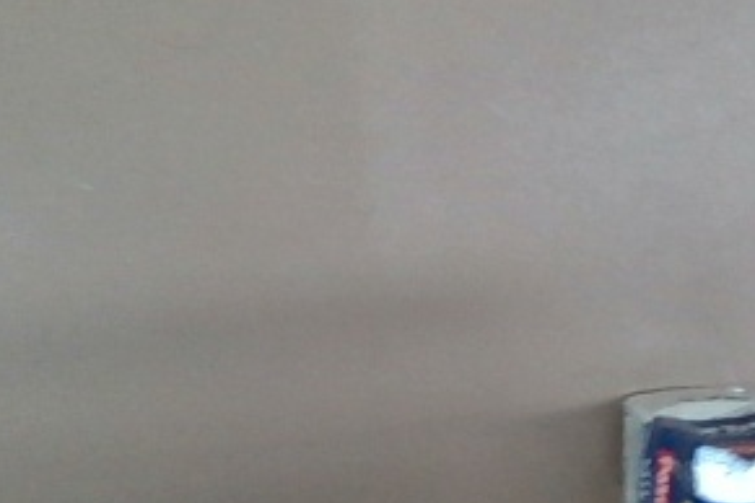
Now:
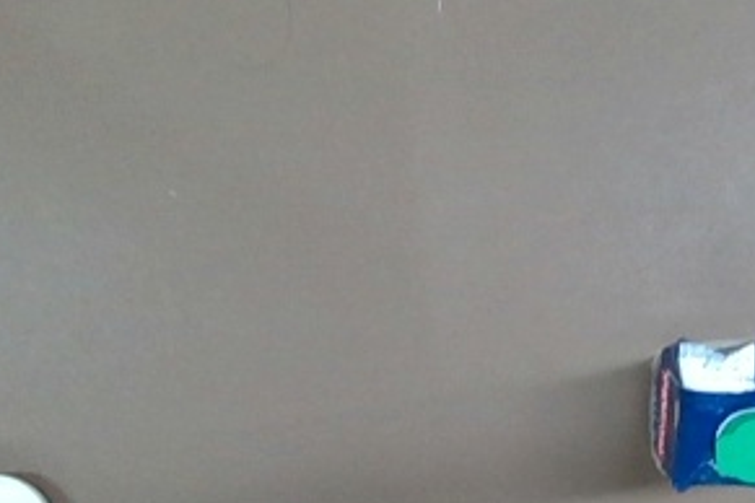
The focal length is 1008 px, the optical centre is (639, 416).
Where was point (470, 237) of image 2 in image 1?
[430, 255]
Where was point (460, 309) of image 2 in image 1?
[416, 334]
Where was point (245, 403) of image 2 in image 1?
[169, 426]
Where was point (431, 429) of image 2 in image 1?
[380, 462]
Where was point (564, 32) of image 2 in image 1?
[545, 31]
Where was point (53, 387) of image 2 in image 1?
out of view
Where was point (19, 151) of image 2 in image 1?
out of view
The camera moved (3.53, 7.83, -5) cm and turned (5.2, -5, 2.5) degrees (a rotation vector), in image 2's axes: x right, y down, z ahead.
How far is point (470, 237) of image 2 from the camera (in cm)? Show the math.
In image 1: (430, 255)
Lens distortion: small
Corrected for the turn = (430, 255) rotated by (-5.2, 5, -2.5) degrees = (517, 356)
Disparity in y = 356 - 237 = 119 px
Pixels from centre = 356 - 416 = -60 px
Depth = (focal length × move down - pixels from centre × move ahead) / disparity = (1008 × 7.83 - (-60) × (-5)) / 119 = (7892.64 - 300) / 119 = 7592.64 / 119 = 63.8 cm
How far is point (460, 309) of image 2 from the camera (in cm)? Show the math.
In image 1: (416, 334)
Lens distortion: small
Corrected for the turn = (416, 334) rotated by (-5.2, 5, -2.5) degrees = (506, 434)
Disparity in y = 434 - 309 = 125 px
Pixels from centre = 434 - 416 = 18 px
Depth = (focal length × move down - pixels from centre × move ahead) / disparity = (1008 × 7.83 - 18 × (-5)) / 125 = (7892.64 - (-90)) / 125 = 7982.64 / 125 = 63.9 cm
